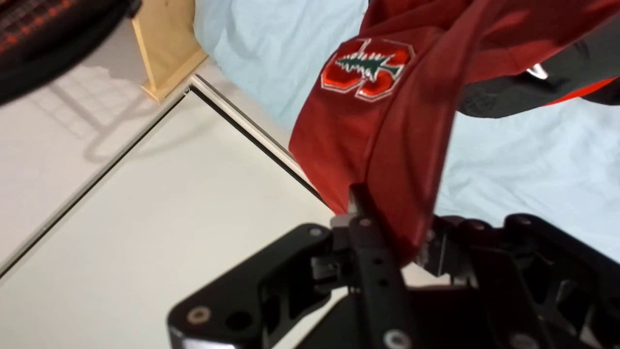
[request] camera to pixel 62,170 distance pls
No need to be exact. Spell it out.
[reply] one thousand four hundred millimetres
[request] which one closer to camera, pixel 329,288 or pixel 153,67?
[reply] pixel 329,288
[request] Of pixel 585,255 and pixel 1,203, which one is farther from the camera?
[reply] pixel 1,203
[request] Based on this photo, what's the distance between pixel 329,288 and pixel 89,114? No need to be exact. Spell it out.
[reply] one thousand six hundred forty-four millimetres
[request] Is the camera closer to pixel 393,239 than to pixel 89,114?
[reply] yes
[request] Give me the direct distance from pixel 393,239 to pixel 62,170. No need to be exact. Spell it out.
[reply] one thousand six hundred twenty-seven millimetres
